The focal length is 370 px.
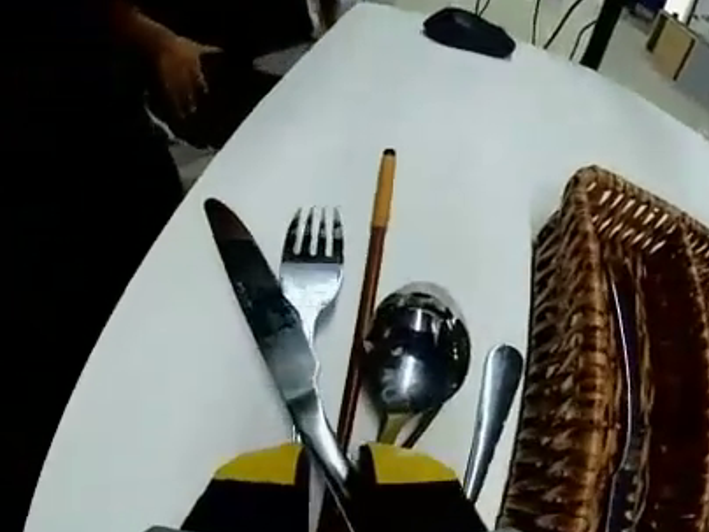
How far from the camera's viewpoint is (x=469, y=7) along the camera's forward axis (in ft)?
8.882

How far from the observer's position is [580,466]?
90mm

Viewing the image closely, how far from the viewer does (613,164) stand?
254mm

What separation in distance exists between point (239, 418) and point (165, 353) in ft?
0.150

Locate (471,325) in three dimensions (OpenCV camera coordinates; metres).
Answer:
(0.055, 0.027, 0.167)

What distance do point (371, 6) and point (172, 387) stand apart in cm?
47.1

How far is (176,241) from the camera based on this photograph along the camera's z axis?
0.180 m

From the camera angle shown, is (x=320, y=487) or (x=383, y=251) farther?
(x=383, y=251)

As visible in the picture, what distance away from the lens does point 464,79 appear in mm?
293

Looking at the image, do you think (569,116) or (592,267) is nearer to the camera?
(592,267)

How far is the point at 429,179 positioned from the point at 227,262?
125mm

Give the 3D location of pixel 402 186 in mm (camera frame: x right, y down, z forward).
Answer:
(28, -46, 211)

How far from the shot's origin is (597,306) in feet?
0.380

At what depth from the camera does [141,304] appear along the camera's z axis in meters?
0.159

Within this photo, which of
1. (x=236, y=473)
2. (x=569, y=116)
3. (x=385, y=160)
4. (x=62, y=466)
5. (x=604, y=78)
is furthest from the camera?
(x=604, y=78)

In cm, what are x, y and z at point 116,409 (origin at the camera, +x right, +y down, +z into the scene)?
(-10.4, 6.3, 13.0)

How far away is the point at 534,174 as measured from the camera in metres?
0.230

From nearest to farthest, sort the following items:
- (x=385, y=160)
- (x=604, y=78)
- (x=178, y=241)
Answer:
(x=178, y=241) < (x=385, y=160) < (x=604, y=78)

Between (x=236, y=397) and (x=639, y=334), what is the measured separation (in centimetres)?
21.3

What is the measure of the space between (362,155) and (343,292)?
0.097m

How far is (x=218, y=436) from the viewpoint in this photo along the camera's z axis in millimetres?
131

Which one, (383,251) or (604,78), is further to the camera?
(604,78)
